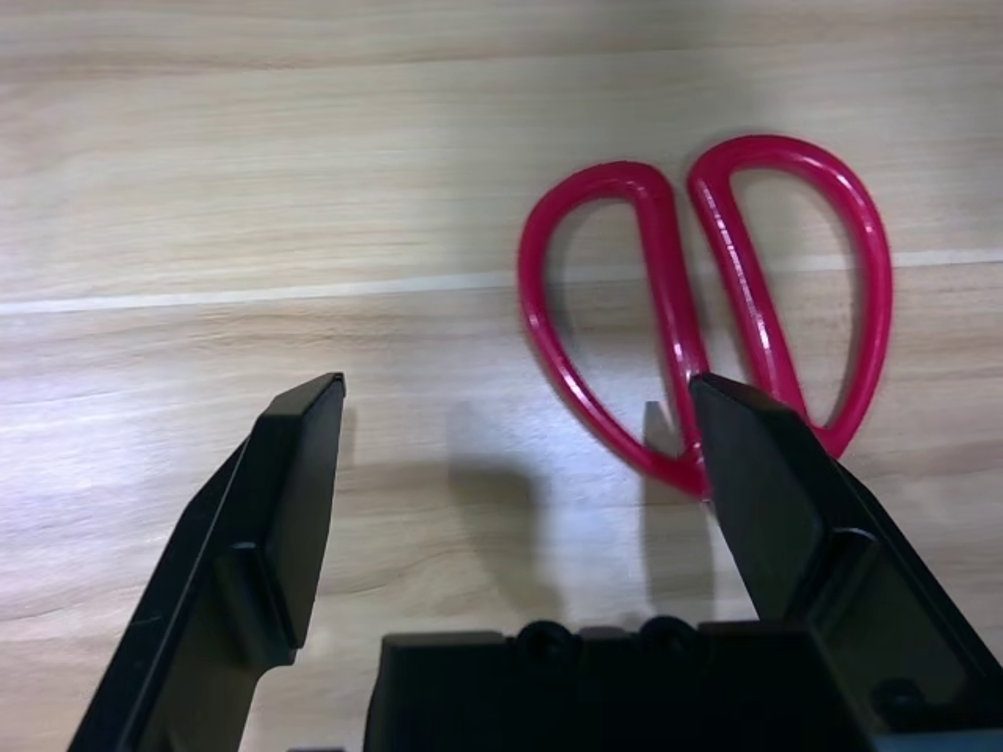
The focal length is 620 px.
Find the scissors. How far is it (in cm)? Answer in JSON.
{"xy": [638, 184], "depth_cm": 15.5}
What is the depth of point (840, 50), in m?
0.161
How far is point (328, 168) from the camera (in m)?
0.165
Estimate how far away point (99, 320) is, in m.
0.159
